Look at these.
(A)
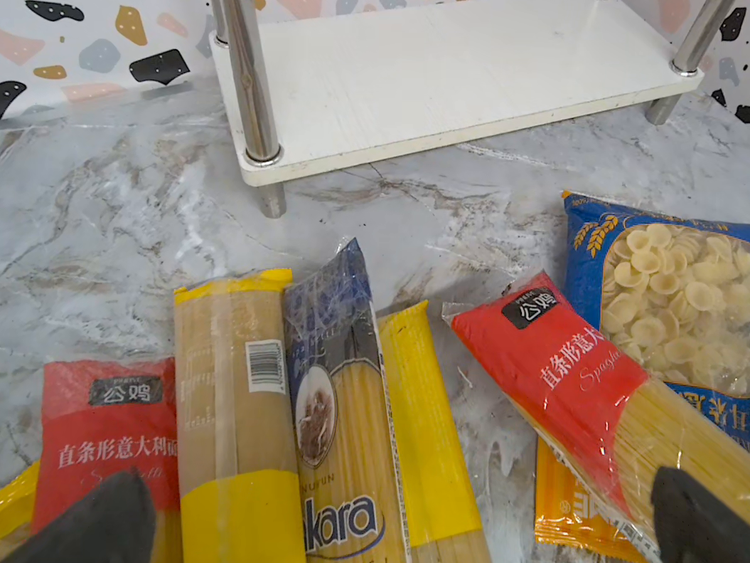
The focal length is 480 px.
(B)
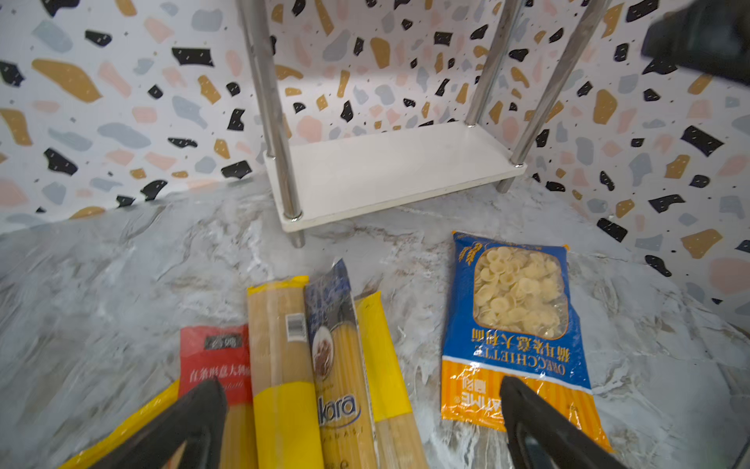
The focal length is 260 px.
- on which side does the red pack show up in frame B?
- Left.
